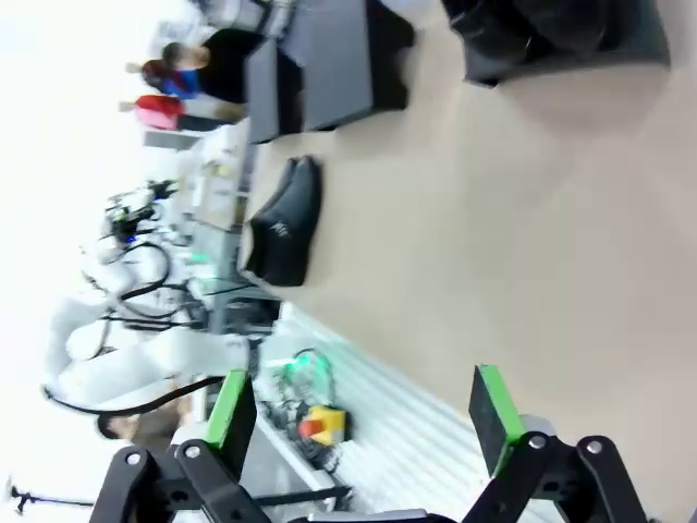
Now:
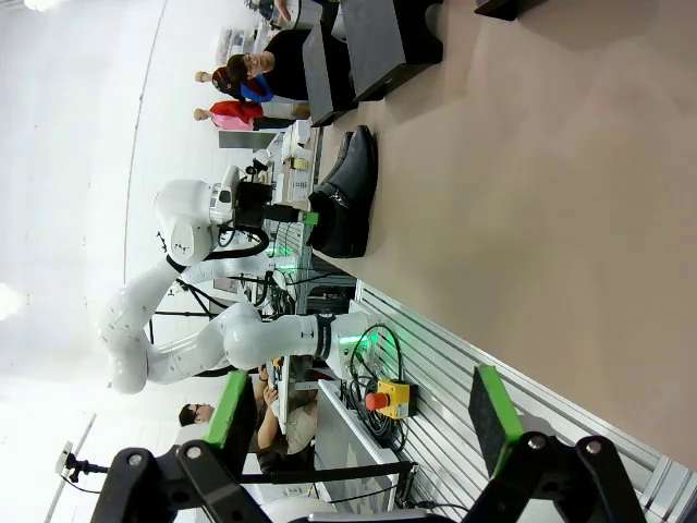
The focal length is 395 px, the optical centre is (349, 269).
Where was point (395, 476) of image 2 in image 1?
[332, 500]
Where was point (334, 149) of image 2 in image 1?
[274, 171]
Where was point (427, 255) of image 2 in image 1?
[376, 298]
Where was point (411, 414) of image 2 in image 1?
[344, 440]
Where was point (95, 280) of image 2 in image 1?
[8, 275]
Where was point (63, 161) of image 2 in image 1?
out of view
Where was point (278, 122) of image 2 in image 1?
[200, 121]
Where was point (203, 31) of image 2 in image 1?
[138, 21]
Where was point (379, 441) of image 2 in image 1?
[311, 465]
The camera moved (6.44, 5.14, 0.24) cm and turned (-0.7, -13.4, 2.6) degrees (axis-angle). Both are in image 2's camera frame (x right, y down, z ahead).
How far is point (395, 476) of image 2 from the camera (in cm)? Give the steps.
In image 1: (332, 500)
Lens distortion: too large to triangulate
Depth ≈ 76.8 cm
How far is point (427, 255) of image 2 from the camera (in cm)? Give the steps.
In image 1: (376, 298)
Lens distortion: small
Corrected for the turn = (376, 298) rotated by (0.7, 13.4, -2.6) degrees = (473, 291)
Parallax in x = 473 − 427 = 46 px
Pixels from centre = 473 − 349 = 124 px
Depth = (focal length × move right − pixels from centre × move ahead) ÷ parallax = (395 × 6.44 − 124 × 0.24) ÷ 46 = (2543.8 − 29.76) ÷ 46 = 2514.04 ÷ 46 = 54.7 cm
